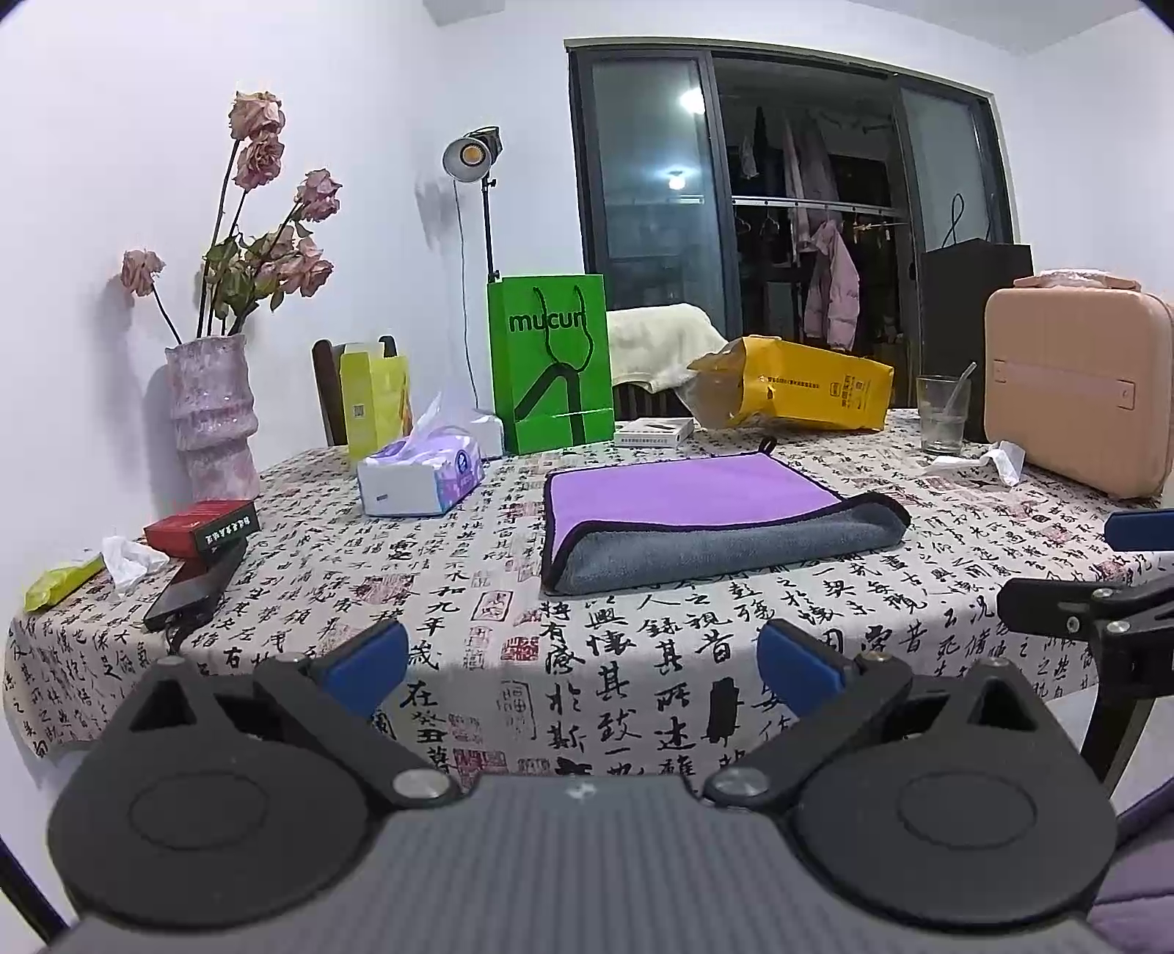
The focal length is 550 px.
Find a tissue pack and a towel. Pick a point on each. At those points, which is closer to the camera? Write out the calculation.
Tissue pack: at (422, 475), depth ≈ 54.8 cm
Towel: at (654, 346), depth ≈ 172.6 cm
Depths: 54.8 < 172.6
Closer to the camera: tissue pack
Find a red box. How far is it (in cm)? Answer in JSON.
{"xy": [189, 534], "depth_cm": 45.6}
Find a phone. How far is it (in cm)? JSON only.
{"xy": [189, 601], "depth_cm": 34.2}
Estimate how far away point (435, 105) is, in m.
1.853
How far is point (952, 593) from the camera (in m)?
0.304
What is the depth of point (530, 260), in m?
2.163
